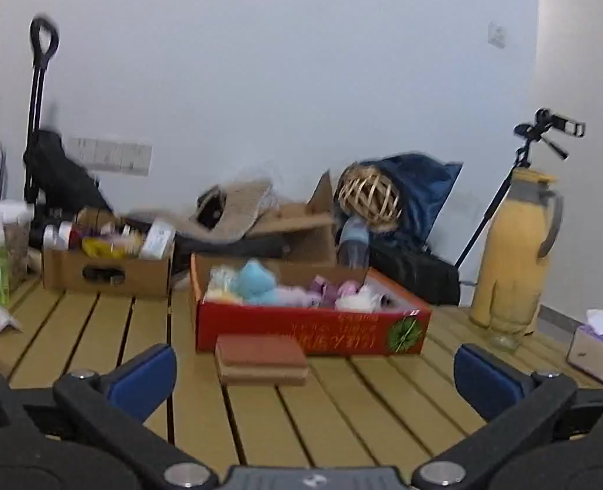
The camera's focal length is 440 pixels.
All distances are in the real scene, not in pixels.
Measured point to point, pixel (328,61) and pixel (228,21) are 34 centimeters apart.
Comparing pixel (354,405) and pixel (328,61), the smaller distance from the camera belongs to pixel (354,405).
Looking through the camera, pixel (423,196) is about 124 centimeters away.
In the depth comparison of pixel (426,61) and pixel (254,185), the closer one is pixel (254,185).
Measured from the camera, pixel (175,134) is 122 centimeters away.
The image puts pixel (228,21) at a depth of 119 centimeters.
Taking depth into account, pixel (254,185) and pixel (354,405) are 73 centimeters apart.
